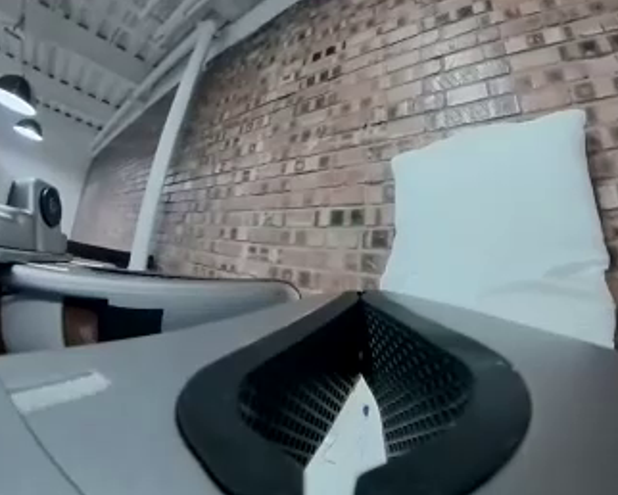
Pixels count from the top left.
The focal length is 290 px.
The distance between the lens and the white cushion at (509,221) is 368 millimetres.
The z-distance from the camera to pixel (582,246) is 298 millimetres.
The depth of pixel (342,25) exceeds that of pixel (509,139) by 528 millimetres.
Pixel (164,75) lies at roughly 2477 millimetres from the camera.
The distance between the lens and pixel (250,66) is 1372 millimetres.
